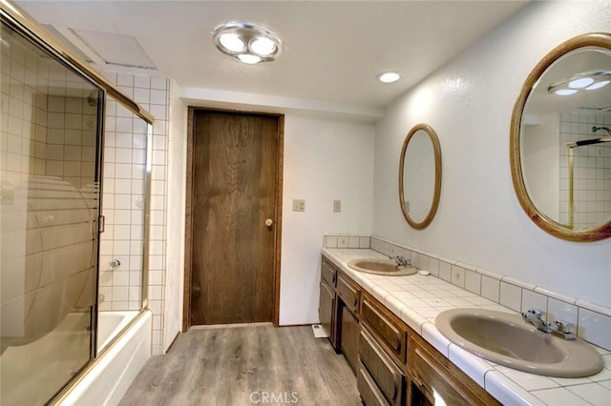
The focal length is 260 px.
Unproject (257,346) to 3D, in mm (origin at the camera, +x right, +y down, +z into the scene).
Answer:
(-407, 1213, 2205)

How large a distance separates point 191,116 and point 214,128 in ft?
0.71

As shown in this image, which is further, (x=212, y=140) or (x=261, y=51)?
(x=212, y=140)

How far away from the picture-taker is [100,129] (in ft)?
5.23

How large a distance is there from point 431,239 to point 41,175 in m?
2.42

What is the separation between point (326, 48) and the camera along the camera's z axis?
1.51m

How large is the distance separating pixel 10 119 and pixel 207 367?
1947 millimetres

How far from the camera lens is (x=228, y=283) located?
254 centimetres

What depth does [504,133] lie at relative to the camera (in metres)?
1.22

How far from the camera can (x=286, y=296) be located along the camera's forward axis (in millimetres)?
2551

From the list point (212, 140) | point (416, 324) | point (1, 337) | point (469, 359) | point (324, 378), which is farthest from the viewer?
point (212, 140)

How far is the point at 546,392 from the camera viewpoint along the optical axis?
0.64m

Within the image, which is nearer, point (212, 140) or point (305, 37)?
point (305, 37)

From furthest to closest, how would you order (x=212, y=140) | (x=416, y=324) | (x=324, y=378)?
(x=212, y=140)
(x=324, y=378)
(x=416, y=324)

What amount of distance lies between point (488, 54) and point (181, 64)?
1.82m

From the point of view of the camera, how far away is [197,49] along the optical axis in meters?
1.57

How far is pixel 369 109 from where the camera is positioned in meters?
2.44

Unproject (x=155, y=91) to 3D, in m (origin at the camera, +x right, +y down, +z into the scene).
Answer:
(-1.15, -0.86, 2.01)

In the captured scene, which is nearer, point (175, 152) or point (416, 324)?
point (416, 324)

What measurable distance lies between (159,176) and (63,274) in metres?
0.84

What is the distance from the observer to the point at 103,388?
56.7 inches

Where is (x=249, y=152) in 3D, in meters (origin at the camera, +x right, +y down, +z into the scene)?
(-0.55, -0.50, 2.56)

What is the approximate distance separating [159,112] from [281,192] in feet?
3.87
